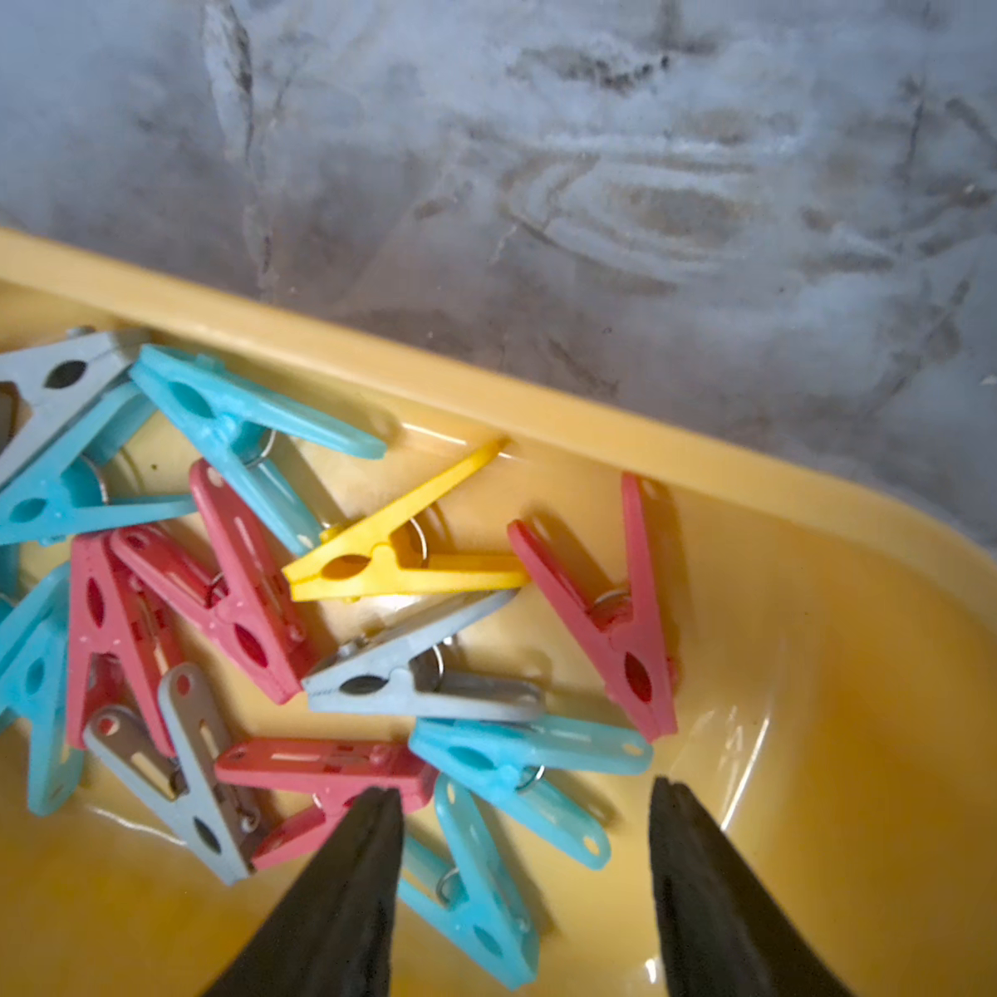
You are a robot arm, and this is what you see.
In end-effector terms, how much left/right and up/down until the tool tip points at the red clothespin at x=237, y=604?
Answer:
6.8 cm to the left / 1.0 cm up
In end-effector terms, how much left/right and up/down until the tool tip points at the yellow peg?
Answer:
4.1 cm to the left / 1.7 cm up
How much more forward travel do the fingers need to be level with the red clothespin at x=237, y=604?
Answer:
4.1 cm
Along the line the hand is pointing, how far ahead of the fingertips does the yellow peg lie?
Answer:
4.6 cm
